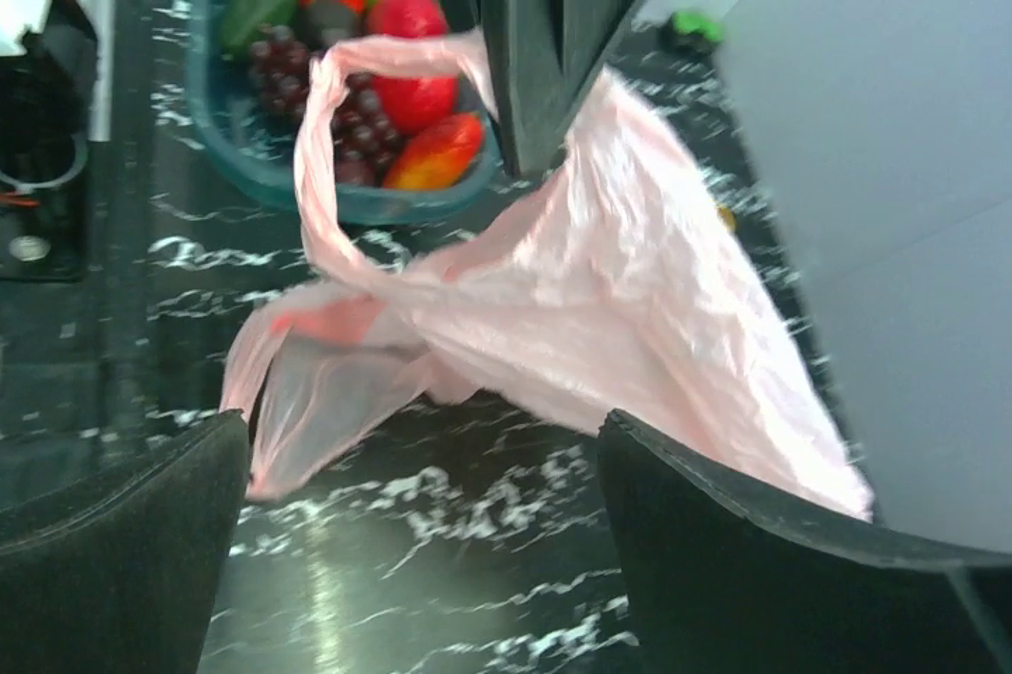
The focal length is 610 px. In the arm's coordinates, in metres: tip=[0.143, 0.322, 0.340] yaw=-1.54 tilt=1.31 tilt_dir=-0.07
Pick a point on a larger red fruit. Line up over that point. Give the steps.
Larger red fruit: at (418, 98)
Going straight down, the gripper lands at: (259, 549)
Offset right in the image ≈ 0.087 m
Offset up in the image ≈ 0.370 m
Image right, in the arm's axes = (cos(yaw), sin(yaw)) = (cos(-1.54), sin(-1.54)) = (0.031, -1.000)
Image up, in the arm's axes = (-sin(yaw), cos(yaw)) = (1.000, 0.031)
Move = offset right * image right + offset up * image up = 0.087 * (0.031, -1.000) + 0.370 * (1.000, 0.031) = (0.373, -0.076) m
Goal = tip + move = (0.143, 0.322) + (0.373, -0.076) = (0.516, 0.246) m
Distance to move = sqrt(0.373^2 + (-0.076)^2) = 0.381 m
Lined up before the move (within 0.02 m)? 0.381 >= 0.02, so no
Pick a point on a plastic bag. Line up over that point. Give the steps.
Plastic bag: at (592, 312)
Going straight down, the gripper lands at: (259, 549)
Offset right in the image ≈ 0.081 m
Offset up in the image ≈ 0.060 m
Image right, in the arm's axes = (cos(yaw), sin(yaw)) = (cos(-1.54), sin(-1.54)) = (0.031, -1.000)
Image up, in the arm's axes = (-sin(yaw), cos(yaw)) = (1.000, 0.031)
Move = offset right * image right + offset up * image up = 0.081 * (0.031, -1.000) + 0.060 * (1.000, 0.031) = (0.063, -0.079) m
Goal = tip + move = (0.143, 0.322) + (0.063, -0.079) = (0.206, 0.243) m
Distance to move = sqrt(0.063^2 + (-0.079)^2) = 0.101 m
Lined up before the move (within 0.02 m)? 0.101 >= 0.02, so no
